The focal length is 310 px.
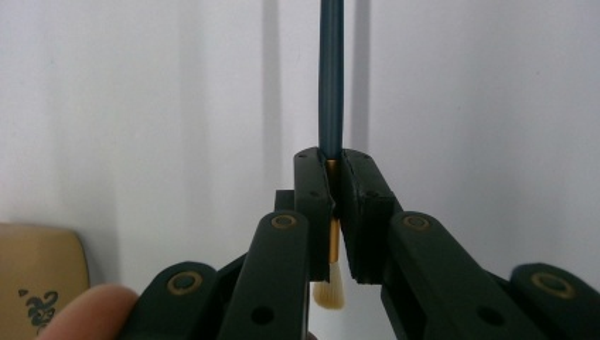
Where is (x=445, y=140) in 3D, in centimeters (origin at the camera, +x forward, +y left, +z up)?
(14.3, -6.8, 1.4)

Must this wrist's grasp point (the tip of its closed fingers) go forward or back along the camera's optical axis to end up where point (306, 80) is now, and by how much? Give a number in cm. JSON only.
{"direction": "forward", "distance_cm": 3.5}

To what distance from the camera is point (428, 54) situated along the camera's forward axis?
13.9 centimetres

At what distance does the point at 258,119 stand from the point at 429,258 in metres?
0.110

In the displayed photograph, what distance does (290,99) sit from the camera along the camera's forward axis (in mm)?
148

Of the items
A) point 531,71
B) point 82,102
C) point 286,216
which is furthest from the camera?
point 82,102

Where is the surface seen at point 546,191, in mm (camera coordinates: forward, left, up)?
(140, -114, -10)

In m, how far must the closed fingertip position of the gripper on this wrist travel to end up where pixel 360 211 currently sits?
0.038

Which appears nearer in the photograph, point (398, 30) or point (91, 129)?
point (398, 30)

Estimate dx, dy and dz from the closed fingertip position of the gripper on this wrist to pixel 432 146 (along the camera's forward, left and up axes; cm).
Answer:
(3.2, -5.2, 1.3)

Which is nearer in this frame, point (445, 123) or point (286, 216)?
point (286, 216)

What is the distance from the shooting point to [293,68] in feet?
0.480

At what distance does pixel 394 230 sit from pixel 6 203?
8.41 inches

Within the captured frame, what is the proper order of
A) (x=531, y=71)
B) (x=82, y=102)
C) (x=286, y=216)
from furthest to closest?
1. (x=82, y=102)
2. (x=531, y=71)
3. (x=286, y=216)

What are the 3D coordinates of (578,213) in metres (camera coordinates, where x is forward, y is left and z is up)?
(0.139, -0.127, -0.020)

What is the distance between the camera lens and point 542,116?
5.38 inches

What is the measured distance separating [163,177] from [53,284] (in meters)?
0.069

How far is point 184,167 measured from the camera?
15.8 cm

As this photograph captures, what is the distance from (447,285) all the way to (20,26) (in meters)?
0.222

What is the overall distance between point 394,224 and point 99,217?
0.163 metres

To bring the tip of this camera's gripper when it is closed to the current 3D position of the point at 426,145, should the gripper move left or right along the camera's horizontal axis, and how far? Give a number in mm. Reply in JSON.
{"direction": "right", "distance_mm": 50}

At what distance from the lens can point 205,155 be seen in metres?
0.156

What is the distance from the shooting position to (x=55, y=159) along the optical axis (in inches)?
6.53

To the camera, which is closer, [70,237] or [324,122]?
[324,122]

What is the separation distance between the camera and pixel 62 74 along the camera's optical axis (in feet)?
0.524

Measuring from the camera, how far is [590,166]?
13.7 cm

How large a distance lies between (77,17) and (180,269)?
0.533ft
